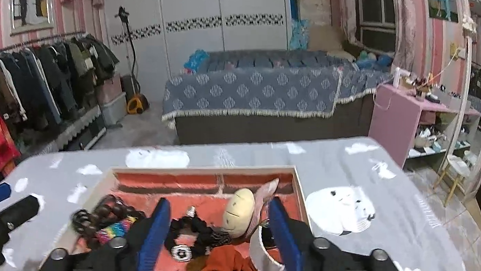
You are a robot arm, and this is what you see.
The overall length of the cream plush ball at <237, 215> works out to 5.8 centimeters.
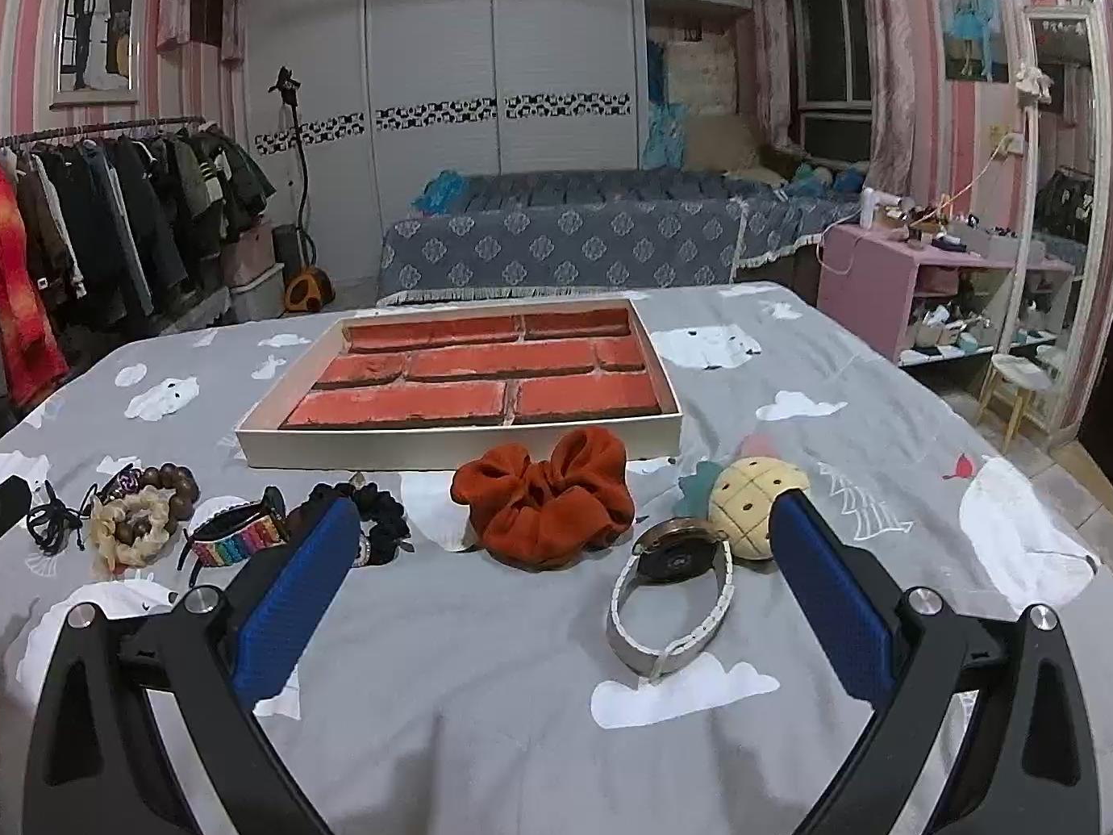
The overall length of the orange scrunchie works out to 8.5 centimeters.
